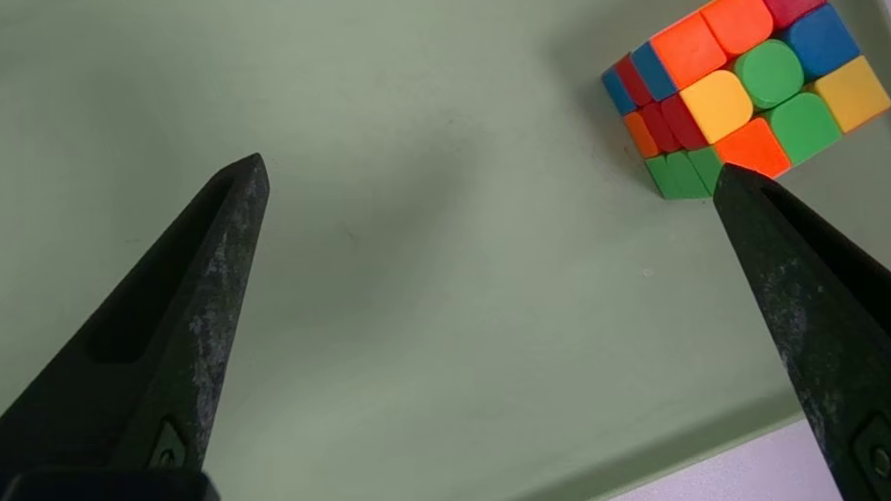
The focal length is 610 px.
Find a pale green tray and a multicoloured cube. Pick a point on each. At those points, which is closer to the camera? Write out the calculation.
Pale green tray: at (358, 15), depth ≈ 23.5 cm
Multicoloured cube: at (746, 88), depth ≈ 18.1 cm
Compare the depths: 18.1 < 23.5
Closer to the camera: multicoloured cube
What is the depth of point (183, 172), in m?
0.231
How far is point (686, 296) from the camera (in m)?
0.233
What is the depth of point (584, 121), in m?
0.235
